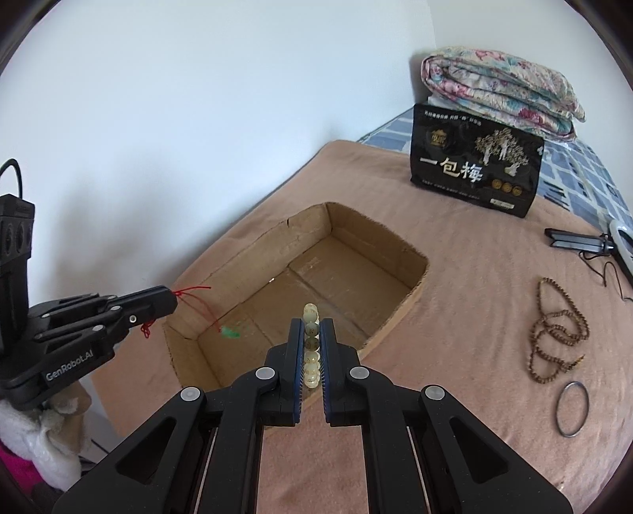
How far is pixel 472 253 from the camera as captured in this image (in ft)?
0.940

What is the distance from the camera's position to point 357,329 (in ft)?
0.824

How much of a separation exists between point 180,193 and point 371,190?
329 millimetres

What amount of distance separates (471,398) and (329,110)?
2.038ft

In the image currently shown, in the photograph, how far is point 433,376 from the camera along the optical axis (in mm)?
203

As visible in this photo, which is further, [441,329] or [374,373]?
[441,329]

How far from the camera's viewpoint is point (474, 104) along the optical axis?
659 mm

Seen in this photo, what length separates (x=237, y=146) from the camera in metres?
0.386

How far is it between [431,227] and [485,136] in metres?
0.183

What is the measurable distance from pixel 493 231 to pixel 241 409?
400mm

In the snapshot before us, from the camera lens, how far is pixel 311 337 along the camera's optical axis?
0.386ft

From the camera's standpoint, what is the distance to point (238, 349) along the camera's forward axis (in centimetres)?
26.2

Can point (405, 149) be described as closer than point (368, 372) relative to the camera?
No

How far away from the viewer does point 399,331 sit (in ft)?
0.802

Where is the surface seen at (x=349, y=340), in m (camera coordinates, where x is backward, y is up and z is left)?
(-0.245, -0.081, -0.040)

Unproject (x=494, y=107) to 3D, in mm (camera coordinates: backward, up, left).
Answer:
(-610, 618, -726)

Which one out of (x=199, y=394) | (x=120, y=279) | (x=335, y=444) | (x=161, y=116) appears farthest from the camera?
(x=120, y=279)
